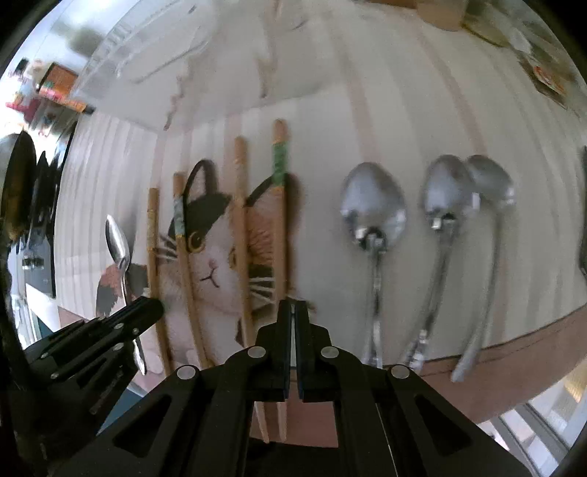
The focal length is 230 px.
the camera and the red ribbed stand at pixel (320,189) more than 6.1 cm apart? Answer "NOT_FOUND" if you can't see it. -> NOT_FOUND
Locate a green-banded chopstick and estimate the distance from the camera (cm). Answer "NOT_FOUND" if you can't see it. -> (280,205), 13.9 cm
